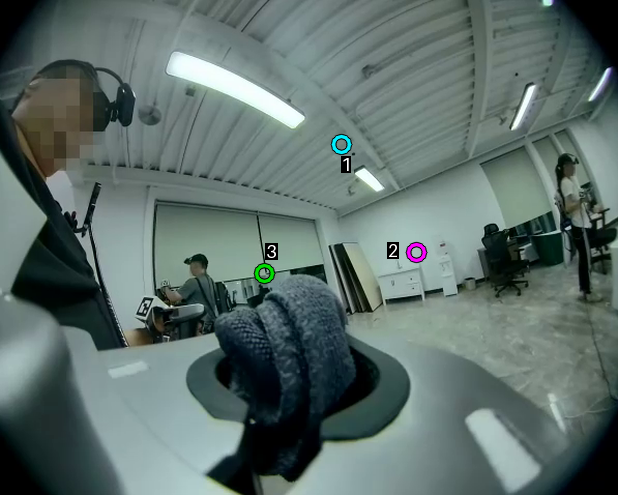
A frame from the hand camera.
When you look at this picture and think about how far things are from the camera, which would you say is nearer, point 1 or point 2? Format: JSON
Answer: {"value": "point 1"}
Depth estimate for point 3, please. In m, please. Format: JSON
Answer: {"value_m": 2.86}
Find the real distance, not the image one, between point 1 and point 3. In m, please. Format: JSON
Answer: {"value_m": 2.58}
